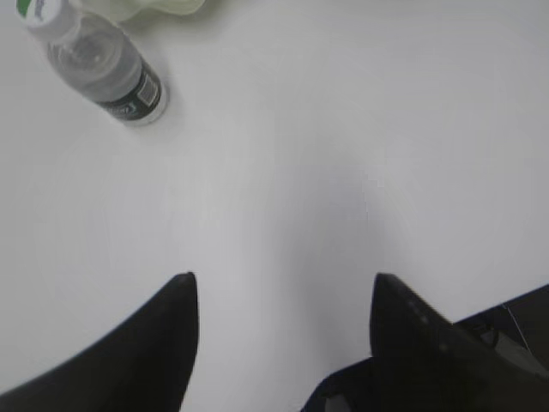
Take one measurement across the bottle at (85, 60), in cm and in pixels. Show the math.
True size ≈ 5.6 cm
Endpoints: (65, 81), (119, 28)
Size in pixels = sqrt((119 - 65)^2 + (81 - 28)^2) = 76 px
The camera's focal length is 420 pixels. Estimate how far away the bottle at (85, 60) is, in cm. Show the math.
Distance = focal length * true size / size in pixels = 420 * 5.6 / 76 = 30.9 cm
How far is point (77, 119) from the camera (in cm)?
41.9
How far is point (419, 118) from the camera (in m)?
0.413
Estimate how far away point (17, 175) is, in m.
0.413
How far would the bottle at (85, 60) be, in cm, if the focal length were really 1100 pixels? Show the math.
Distance = focal length * true size / size in pixels = 1100 * 5.6 / 76 = 81.1 cm
